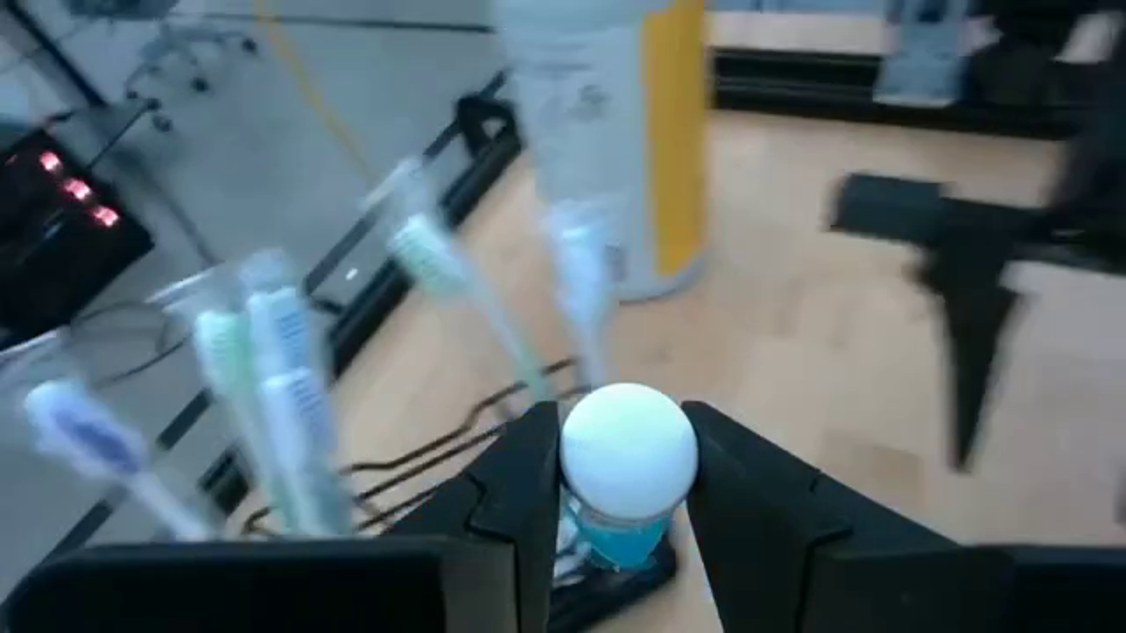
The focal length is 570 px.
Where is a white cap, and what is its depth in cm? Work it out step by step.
Location: (627, 449)
Endpoints: (629, 384), (629, 519)
Apparent size = 519 - 384 = 135 px
Physical size ~ 2.1 cm
Depth = focal length * physical size / apparent size = 570 * 2.1 / 135 = 8.9 cm
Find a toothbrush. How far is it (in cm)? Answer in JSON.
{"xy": [83, 436], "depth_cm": 13.8}
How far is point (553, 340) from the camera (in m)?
0.375
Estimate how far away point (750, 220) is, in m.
0.408
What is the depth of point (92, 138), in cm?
237.9
